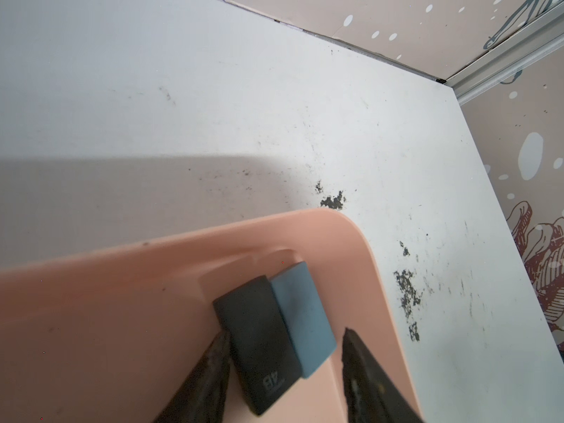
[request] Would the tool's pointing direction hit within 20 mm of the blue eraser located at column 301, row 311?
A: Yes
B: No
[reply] A
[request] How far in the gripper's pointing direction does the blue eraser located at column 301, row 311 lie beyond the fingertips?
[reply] 18 mm.
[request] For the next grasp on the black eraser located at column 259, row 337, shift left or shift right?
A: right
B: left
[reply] B
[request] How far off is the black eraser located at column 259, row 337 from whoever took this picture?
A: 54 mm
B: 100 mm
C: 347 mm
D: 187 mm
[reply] B
